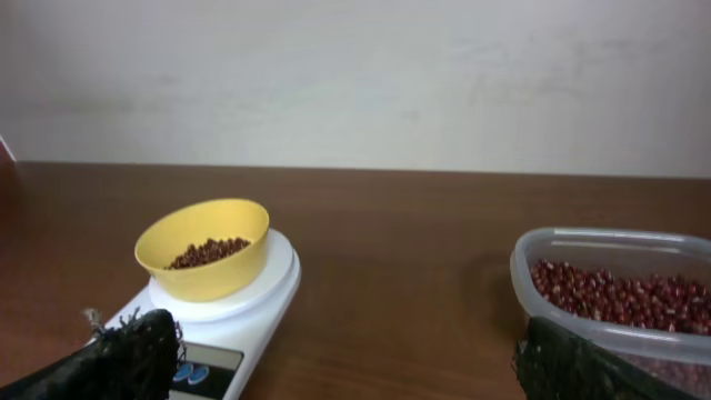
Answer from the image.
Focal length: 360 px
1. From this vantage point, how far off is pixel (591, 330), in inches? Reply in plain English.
Pixel (591, 330) is at a depth of 8.5 in.
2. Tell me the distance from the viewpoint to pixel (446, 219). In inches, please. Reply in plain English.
The estimated depth of pixel (446, 219) from the camera is 18.9 in.
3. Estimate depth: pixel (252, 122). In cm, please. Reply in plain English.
The z-distance from the camera to pixel (252, 122) is 66.4 cm.
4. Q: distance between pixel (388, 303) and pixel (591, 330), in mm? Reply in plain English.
Pixel (388, 303) and pixel (591, 330) are 175 mm apart.
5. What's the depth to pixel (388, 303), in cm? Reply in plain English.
In camera coordinates, pixel (388, 303) has a depth of 35.1 cm.
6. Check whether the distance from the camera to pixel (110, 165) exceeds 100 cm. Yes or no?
No.
